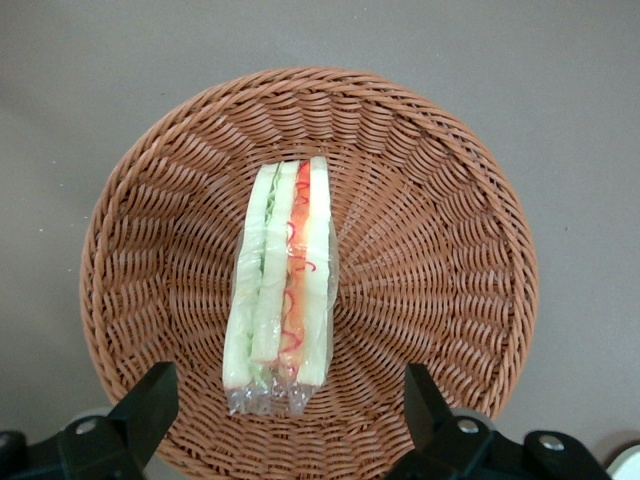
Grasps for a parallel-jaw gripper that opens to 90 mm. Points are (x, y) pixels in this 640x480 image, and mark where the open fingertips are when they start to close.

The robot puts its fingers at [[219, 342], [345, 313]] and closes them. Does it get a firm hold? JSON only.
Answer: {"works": true}

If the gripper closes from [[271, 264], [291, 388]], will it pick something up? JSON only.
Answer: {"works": false, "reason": "slips"}

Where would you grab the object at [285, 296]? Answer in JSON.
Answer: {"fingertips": [[209, 301], [357, 301]]}

